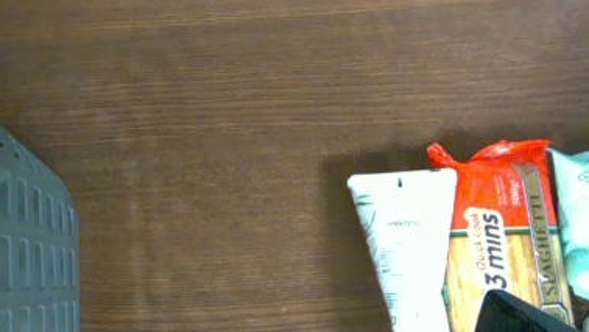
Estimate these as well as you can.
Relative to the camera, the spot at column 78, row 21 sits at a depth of 451 millimetres.
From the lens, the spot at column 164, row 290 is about 402 millimetres away.
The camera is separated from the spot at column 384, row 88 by 442 millimetres.
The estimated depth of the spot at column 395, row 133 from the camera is 434 millimetres.
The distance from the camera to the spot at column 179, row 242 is 410 millimetres.
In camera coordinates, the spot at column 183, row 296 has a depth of 401 millimetres.
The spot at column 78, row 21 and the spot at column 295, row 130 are 230 millimetres apart.
